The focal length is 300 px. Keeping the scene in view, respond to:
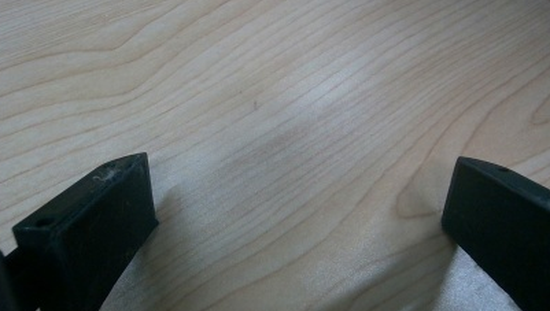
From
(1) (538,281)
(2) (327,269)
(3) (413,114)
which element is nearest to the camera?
(1) (538,281)

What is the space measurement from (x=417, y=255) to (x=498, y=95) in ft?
0.247

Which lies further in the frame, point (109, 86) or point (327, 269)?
point (109, 86)

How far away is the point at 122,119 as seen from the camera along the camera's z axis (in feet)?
0.362

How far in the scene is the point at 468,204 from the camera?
77 mm

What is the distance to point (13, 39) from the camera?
0.126 metres

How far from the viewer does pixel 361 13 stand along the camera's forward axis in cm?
13.6

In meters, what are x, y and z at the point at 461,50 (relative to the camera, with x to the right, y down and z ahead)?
(0.080, -0.045, 0.128)

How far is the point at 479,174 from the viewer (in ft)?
0.239

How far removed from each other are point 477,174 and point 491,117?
0.056 metres

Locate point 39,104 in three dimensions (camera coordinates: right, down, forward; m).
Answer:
(-0.091, -0.020, 0.112)

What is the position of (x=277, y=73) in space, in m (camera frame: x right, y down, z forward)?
(0.001, -0.033, 0.121)

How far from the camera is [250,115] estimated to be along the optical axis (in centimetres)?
11.2

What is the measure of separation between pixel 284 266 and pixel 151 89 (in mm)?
83

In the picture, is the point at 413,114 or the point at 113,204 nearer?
the point at 113,204

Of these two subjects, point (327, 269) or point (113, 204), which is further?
point (327, 269)

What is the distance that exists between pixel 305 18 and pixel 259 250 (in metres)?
0.102

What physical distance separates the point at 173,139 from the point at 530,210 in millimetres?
102

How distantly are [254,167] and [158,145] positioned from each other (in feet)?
0.117

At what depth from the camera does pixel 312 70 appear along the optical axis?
12.1cm

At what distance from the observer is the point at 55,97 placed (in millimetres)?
114

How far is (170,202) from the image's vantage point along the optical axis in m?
0.098

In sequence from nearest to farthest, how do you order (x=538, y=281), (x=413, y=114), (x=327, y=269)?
(x=538, y=281) → (x=327, y=269) → (x=413, y=114)
